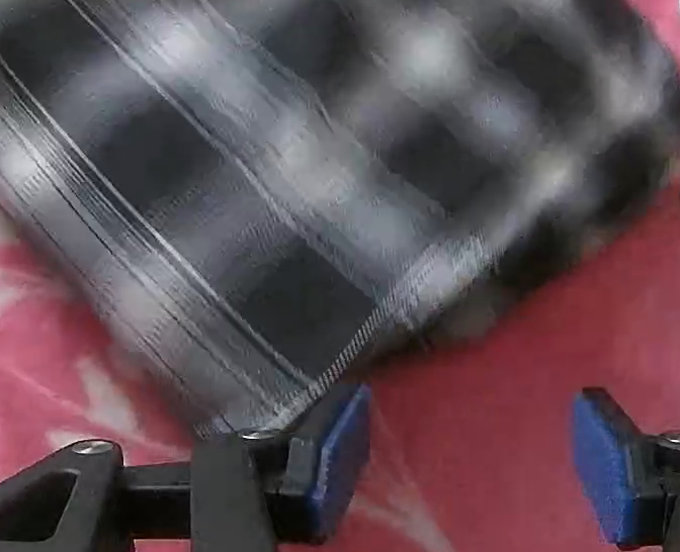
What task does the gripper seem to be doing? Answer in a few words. Handling or folding cloth
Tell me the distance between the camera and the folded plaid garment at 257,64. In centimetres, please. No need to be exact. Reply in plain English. Maybe 21 cm.
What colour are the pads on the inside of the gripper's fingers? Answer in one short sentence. The pads are blue.
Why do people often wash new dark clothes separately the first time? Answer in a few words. The dye may run
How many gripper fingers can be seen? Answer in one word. Two
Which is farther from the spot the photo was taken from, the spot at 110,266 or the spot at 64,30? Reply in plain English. I'd go with the spot at 64,30.
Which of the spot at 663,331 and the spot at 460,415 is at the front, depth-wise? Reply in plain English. The nearer one is the spot at 460,415.
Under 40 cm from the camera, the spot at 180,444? Yes.
